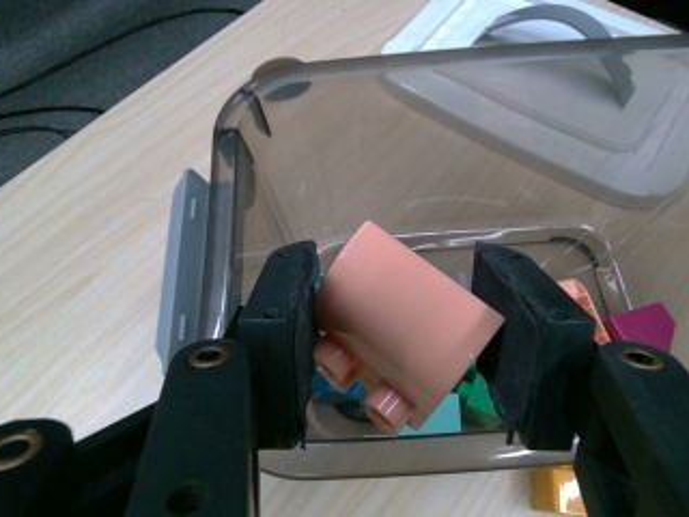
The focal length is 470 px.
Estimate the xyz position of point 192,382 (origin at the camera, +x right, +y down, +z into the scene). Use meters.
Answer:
(-0.021, 0.017, 0.065)

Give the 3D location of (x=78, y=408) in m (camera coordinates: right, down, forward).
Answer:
(-0.154, 0.087, 0.272)

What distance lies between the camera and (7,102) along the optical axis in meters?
1.275

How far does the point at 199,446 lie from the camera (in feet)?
0.177

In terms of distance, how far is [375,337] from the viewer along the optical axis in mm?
92

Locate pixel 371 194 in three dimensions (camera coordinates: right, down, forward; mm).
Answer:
(17, -40, 296)

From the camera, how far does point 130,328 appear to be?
29.2cm

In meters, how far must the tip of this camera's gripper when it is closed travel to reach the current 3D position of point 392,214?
0.206

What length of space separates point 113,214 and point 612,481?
339 millimetres

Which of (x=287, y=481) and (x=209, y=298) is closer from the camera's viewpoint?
(x=209, y=298)

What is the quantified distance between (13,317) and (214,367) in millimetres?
301

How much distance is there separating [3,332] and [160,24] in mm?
1364

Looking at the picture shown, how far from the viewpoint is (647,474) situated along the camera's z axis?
53mm

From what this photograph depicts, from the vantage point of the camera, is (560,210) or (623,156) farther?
(560,210)

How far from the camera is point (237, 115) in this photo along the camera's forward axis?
0.193m

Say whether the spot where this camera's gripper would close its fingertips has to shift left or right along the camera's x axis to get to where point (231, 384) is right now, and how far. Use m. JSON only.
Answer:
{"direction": "left", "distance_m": 0.028}

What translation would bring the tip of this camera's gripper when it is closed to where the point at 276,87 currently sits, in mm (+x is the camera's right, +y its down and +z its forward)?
(-41, -80, 85)

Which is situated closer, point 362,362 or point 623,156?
point 362,362

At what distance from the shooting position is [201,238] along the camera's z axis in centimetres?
19.6

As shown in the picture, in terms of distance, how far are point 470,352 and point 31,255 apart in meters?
0.333

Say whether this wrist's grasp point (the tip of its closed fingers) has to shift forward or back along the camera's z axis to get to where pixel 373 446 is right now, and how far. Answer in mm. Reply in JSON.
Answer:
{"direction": "forward", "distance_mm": 19}

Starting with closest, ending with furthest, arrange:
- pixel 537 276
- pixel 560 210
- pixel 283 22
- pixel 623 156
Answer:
pixel 537 276 → pixel 623 156 → pixel 560 210 → pixel 283 22

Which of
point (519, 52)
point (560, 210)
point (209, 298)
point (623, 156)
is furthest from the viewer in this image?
point (560, 210)

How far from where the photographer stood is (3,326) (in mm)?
297

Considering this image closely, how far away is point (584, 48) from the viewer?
0.651 ft

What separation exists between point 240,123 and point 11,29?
1.676 metres

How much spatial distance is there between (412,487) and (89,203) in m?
0.286
